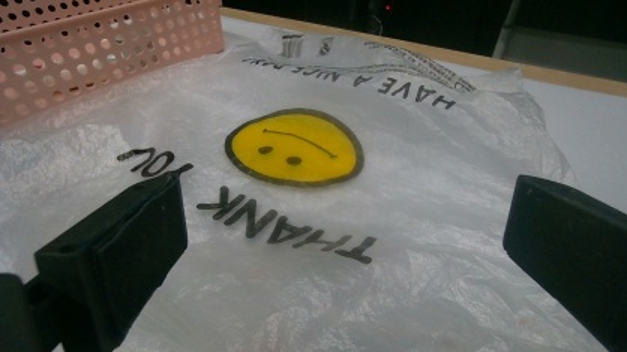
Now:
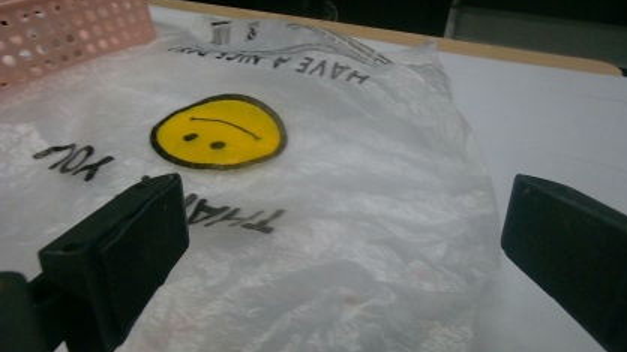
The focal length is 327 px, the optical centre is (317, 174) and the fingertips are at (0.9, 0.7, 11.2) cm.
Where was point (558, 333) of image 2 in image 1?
out of view
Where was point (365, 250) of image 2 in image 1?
[465, 291]
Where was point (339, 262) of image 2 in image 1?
[440, 302]
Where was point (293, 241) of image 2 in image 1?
[391, 274]
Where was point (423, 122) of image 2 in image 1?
[515, 154]
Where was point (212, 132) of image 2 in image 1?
[286, 146]
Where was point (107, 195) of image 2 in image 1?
[189, 203]
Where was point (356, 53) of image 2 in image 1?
[436, 75]
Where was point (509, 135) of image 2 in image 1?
[606, 173]
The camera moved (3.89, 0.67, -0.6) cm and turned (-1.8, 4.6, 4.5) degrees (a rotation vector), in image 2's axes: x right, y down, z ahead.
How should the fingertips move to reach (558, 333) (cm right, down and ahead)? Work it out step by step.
Match in image 1: out of view, so can't triangulate
Depth by eye ≈ 13.9 cm
Right of the camera ≈ 10.4 cm
Down from the camera ≈ 6.8 cm
From the fingertips = (right, down, depth) - fingertips = (10.4, 6.8, 13.9) - (0.9, 0.7, 11.2) = (9.5, 6.1, 2.7) cm
Would the fingertips close on that exact spot? no
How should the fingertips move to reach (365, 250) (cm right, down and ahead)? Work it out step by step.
Match in image 1: (465, 291)
Lens distortion: small
Without the rotation = (465, 291) rotated by (1.8, -4.6, -4.5) degrees = (441, 266)
Disparity in x = 441 - 365 = 76 px
Pixels from centre = 441 - 317 = 124 px
Depth = (focal length × move right - pixels from centre × move ahead) / disparity = (327 × 3.89 - 124 × (-0.6)) / 76 = (1272.03 - (-74.4)) / 76 = 1346.43 / 76 = 17.7 cm
Right of the camera = (x - centre x) × depth / focal length = (365 - 317) × 17.7 / 327 = 2.6 cm
Down from the camera = (y - centre y) × depth / focal length = (250 - 174) × 17.7 / 327 = 4.1 cm
From the fingertips = (right, down, depth) - fingertips = (2.6, 4.1, 17.7) - (0.9, 0.7, 11.2) = (1.7, 3.4, 6.5) cm
Would the fingertips close on that exact spot? no
